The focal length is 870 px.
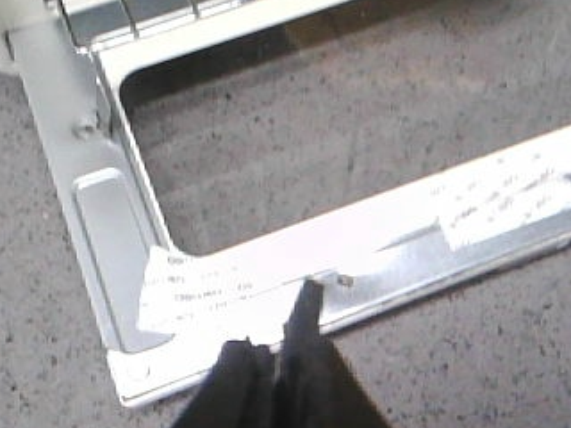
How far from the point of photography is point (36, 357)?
0.328m

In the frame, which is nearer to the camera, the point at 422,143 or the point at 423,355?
the point at 423,355

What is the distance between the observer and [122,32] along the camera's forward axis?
0.349 meters

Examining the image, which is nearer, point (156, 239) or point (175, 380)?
point (175, 380)

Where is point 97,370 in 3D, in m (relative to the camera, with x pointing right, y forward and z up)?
(-0.070, 0.325, -0.058)

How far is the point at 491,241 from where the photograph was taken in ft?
0.989

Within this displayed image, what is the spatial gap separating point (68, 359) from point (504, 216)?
0.167m

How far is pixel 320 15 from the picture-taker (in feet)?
1.309

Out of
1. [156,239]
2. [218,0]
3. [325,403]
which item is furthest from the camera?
[218,0]

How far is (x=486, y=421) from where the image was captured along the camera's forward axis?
30.8 centimetres

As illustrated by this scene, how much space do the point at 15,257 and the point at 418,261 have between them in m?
0.160

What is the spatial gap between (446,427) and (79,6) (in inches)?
8.54

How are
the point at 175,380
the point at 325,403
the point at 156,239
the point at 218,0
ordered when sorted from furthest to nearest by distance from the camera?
the point at 218,0, the point at 156,239, the point at 175,380, the point at 325,403

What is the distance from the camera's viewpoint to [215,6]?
354 mm

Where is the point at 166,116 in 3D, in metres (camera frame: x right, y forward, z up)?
(-0.051, 0.377, 0.042)

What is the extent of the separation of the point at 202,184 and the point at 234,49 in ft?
0.232

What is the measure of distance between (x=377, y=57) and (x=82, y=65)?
0.420 feet

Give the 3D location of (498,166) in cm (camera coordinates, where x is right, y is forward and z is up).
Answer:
(7.7, 31.7, 1.7)

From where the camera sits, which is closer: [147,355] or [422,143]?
[147,355]

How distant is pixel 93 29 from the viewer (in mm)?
350

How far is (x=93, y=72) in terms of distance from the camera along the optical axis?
341mm

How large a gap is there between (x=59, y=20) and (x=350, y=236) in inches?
5.87

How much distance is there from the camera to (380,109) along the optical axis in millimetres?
373
